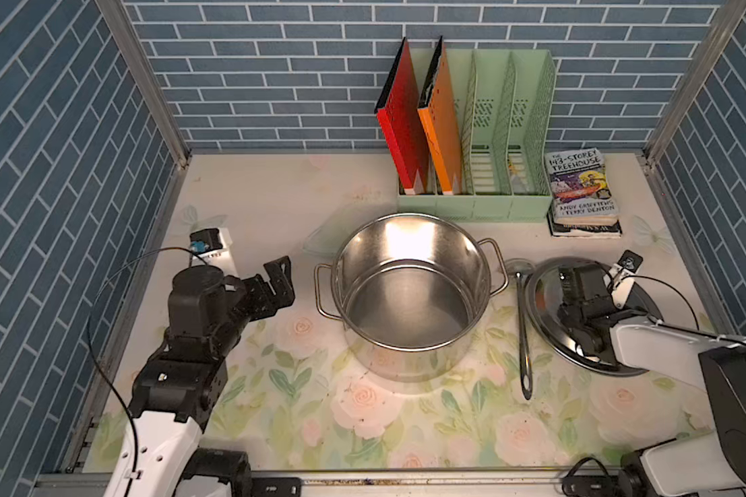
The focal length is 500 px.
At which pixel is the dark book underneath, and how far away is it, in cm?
(614, 227), 106.7 cm
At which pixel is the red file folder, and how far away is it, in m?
(397, 108), 0.902 m
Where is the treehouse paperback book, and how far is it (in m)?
(581, 196), 1.087 m
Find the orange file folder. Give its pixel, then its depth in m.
(435, 106), 0.905 m
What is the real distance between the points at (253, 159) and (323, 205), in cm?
23.3
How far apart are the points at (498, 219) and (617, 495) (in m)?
0.536
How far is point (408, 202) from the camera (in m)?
1.040
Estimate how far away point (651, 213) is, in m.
1.132
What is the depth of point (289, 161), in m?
1.218
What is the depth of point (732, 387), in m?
0.462
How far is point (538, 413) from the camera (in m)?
0.842
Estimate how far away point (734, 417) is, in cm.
46.0
